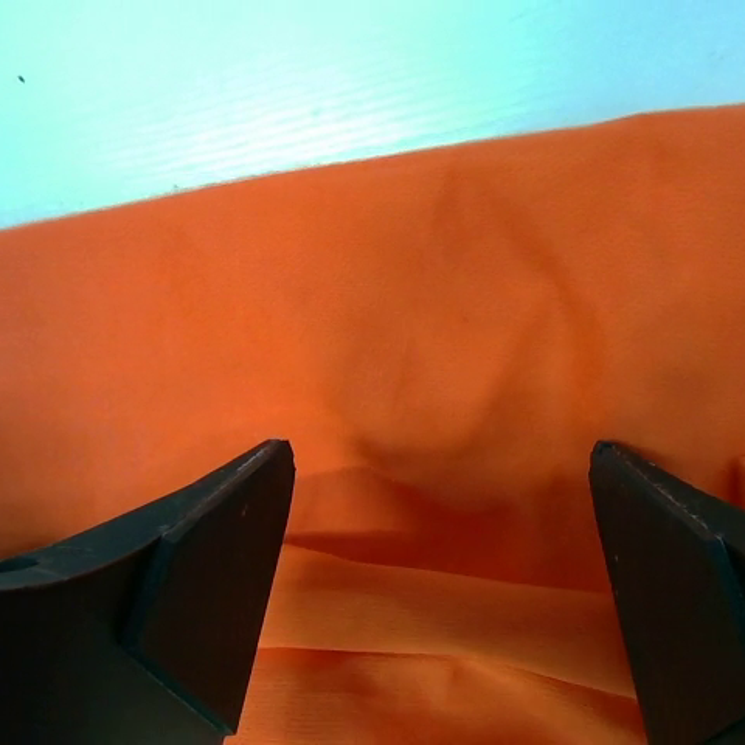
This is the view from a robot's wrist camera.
the orange cloth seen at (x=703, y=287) side relative to gripper (left/right): Right.
the orange cloth depth estimate: 132 millimeters.
